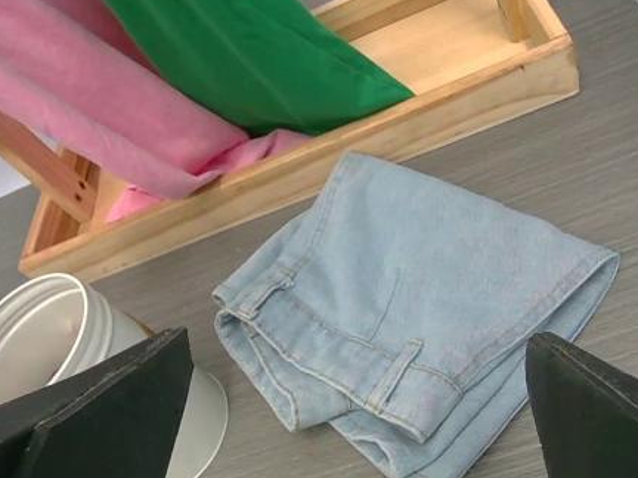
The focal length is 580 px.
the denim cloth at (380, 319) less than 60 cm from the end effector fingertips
Yes.

